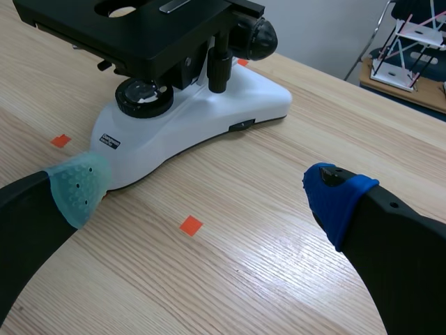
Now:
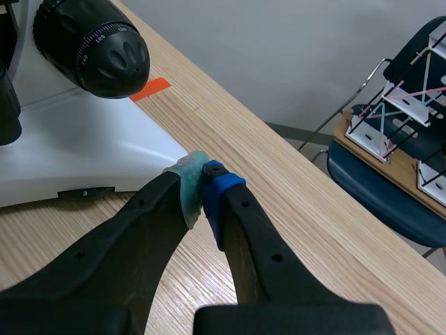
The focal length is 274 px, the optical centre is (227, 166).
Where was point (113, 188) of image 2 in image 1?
[254, 120]
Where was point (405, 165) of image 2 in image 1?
[431, 89]
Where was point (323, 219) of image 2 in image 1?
[380, 118]
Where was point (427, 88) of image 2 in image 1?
[435, 14]
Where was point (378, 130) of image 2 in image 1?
[399, 65]
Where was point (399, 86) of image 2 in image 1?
[409, 21]
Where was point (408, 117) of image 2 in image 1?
[423, 46]
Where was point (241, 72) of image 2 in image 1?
hidden
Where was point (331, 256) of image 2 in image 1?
[393, 137]
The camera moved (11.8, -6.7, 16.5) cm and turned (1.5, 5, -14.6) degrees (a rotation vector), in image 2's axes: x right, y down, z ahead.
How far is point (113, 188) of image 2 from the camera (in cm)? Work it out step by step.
Same point in image 1: (254, 120)
Lens distortion: small
Without the rotation = (254, 120) rotated by (-1.5, -5, 14.6) degrees = (240, 133)
Disparity in x = 240 - 113 = 127 px
Pixels from centre = 240 - 227 = 13 px
Depth = (focal length * move right - pixels from centre * move ahead) / disparity = (274 * 11.8 - 13 * 16.5) / 127 = (3233.2 - 214.5) / 127 = 3018.7 / 127 = 23.8 cm
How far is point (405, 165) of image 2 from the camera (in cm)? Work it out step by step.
Same point in image 1: (431, 89)
Lens distortion: small
Without the rotation = (431, 89) rotated by (-1.5, -5, 14.6) degrees = (406, 148)
Disparity in y = 148 - 165 = -17 px
Pixels from centre = 148 - 166 = -18 px
Depth = (focal length * move down - pixels from centre * move ahead) / disparity = (274 * (-6.7) - (-18) * 16.5) / (-17) = (-1835.8 - (-297)) / (-17) = -1538.8 / (-17) = 90.5 cm
